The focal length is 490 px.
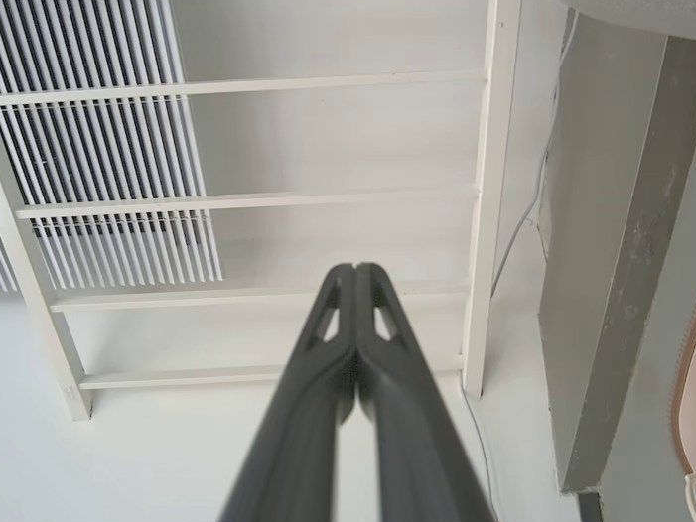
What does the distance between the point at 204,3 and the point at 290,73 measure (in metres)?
0.207

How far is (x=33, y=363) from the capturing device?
1.058 metres

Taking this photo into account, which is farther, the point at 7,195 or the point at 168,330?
the point at 168,330

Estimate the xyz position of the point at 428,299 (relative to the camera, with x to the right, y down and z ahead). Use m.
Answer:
(0.184, 0.086, 1.109)

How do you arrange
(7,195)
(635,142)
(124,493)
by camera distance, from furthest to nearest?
(124,493)
(7,195)
(635,142)

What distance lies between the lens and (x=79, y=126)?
0.808m

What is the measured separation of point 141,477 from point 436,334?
2.228ft

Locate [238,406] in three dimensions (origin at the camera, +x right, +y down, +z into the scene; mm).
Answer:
(-228, 305, 1034)

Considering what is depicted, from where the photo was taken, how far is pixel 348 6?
2.985ft

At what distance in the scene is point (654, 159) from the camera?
0.672 meters

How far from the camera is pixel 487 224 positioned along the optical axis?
34.20 inches

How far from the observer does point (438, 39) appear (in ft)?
3.090

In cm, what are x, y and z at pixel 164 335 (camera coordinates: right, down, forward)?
(-39.7, 16.3, 106.0)

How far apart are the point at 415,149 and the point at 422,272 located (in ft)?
0.968

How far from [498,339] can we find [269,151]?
653mm

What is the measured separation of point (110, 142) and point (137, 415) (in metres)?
0.568

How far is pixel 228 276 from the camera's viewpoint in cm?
110.3

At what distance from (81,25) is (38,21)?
7.4 cm

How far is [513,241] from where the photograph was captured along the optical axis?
44.58 inches

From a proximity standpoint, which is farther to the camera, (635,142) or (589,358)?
(589,358)

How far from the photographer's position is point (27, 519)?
3.172ft

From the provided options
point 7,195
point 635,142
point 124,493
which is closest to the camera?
point 635,142

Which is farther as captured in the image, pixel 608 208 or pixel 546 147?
pixel 546 147
